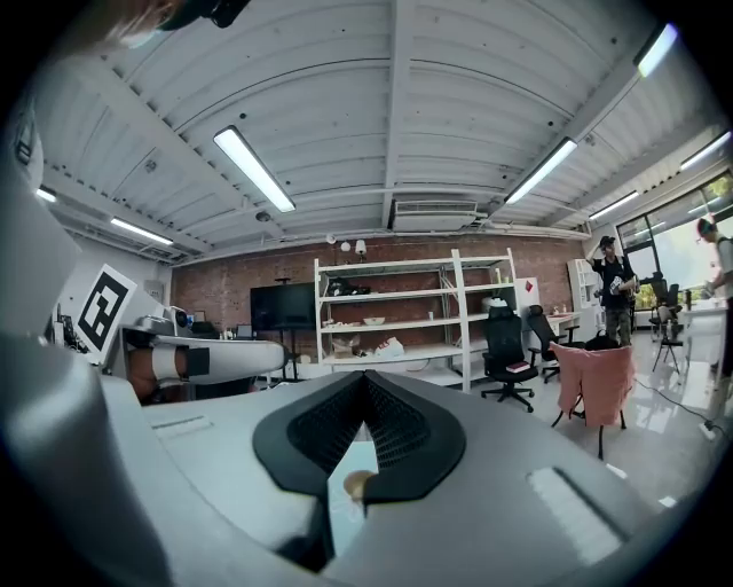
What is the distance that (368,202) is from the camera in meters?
3.03

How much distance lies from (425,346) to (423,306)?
70.8 cm

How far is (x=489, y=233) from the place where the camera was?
301.7cm

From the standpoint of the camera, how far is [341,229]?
346.4cm

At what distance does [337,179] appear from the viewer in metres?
2.44

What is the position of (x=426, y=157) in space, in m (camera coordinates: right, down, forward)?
(0.847, -1.923, 2.034)

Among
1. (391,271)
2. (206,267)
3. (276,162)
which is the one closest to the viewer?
(276,162)

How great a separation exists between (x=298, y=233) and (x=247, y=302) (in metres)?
1.87

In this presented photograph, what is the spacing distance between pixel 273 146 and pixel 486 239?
13.335 ft

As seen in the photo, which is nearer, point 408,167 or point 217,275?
point 408,167

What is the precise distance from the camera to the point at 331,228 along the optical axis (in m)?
3.46

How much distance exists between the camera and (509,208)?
2662 mm

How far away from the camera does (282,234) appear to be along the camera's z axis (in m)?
3.44

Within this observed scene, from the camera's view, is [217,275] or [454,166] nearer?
[454,166]

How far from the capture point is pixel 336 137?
1692mm

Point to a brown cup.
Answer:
(357, 485)

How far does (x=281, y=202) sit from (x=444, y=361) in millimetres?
3849

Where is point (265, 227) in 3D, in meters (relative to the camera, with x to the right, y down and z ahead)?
(-2.166, -1.372, 3.236)
